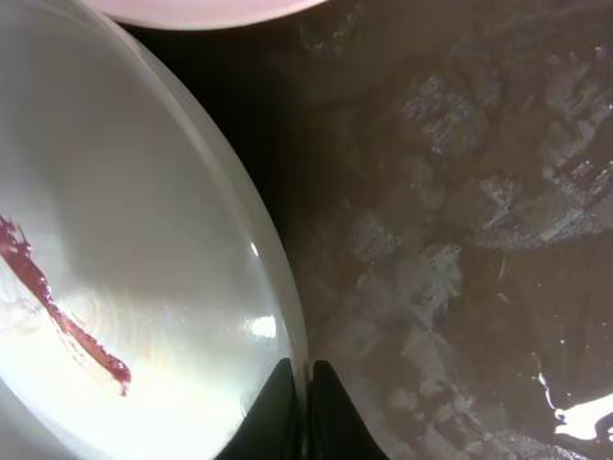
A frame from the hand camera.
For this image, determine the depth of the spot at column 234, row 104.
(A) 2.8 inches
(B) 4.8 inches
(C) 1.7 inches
B
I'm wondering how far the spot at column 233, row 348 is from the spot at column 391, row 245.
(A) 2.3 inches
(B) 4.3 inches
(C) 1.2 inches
A
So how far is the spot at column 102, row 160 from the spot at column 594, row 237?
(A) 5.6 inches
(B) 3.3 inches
A
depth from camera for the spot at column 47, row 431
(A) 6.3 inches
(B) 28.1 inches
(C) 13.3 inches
A
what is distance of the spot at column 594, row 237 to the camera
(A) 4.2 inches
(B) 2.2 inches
A
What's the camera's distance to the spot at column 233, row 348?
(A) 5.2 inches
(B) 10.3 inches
A
